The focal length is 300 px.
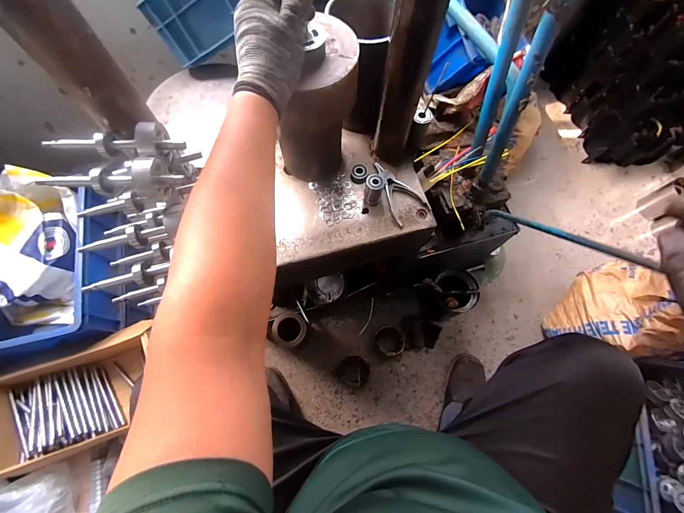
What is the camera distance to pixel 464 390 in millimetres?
795

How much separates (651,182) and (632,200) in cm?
12.7

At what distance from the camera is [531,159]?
1.126 metres

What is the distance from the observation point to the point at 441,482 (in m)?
0.341

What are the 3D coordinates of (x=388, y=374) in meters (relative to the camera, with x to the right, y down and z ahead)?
(0.135, 0.340, 0.878)

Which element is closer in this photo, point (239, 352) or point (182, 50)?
point (239, 352)

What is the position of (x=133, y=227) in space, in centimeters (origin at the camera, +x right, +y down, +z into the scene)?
(-26.8, -3.7, 39.0)

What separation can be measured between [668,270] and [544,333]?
75.0 cm

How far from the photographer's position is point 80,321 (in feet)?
2.155

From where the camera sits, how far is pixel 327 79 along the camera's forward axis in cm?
38.3

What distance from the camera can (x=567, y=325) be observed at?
2.802 ft

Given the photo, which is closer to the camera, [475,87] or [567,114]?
[475,87]

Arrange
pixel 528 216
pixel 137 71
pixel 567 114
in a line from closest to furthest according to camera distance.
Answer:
pixel 137 71 < pixel 528 216 < pixel 567 114

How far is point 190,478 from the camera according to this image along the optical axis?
0.587ft

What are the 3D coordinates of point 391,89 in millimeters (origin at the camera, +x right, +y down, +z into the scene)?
(76, -258, 468)

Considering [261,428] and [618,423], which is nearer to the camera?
[261,428]

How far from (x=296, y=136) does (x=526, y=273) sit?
0.874m

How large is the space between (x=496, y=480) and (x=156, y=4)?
2.992 feet

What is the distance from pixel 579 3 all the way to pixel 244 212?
1529mm

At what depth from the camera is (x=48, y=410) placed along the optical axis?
27.41 inches

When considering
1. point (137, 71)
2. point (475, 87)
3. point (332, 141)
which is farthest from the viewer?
point (137, 71)

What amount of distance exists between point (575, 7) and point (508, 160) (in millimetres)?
662

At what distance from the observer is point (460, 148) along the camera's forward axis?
28.77 inches
